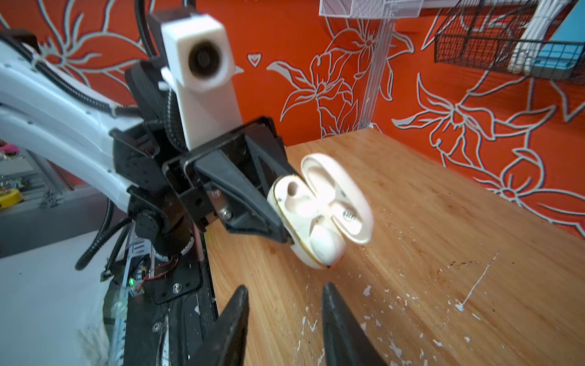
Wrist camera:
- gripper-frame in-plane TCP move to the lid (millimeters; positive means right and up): +31, +29
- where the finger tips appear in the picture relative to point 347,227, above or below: below
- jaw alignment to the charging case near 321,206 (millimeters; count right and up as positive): +22, +21
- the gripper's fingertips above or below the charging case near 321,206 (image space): below
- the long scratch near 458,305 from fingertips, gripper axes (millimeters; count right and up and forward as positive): +275, -228, +139
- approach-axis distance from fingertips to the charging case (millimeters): 35
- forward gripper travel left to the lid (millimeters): 35
